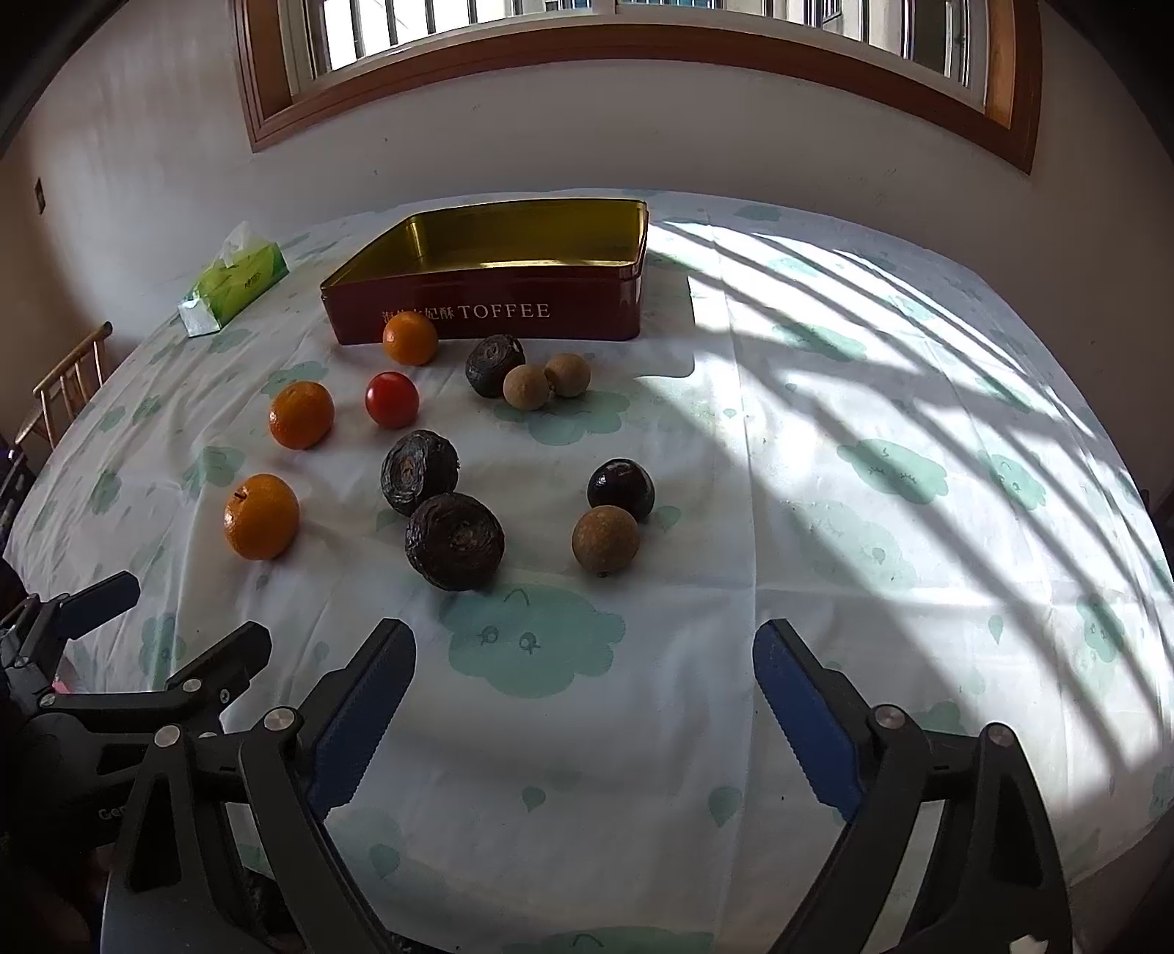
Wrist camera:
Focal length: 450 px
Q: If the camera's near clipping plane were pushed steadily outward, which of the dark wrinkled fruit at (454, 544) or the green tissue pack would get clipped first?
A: the dark wrinkled fruit
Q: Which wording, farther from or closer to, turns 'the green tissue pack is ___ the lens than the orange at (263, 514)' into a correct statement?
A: farther from
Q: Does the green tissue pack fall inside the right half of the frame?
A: no
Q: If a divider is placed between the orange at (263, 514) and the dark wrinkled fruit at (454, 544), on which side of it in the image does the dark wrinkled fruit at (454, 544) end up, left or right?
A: right
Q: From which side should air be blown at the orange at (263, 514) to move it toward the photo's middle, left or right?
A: left
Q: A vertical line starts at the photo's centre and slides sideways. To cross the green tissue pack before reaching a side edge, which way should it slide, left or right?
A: left
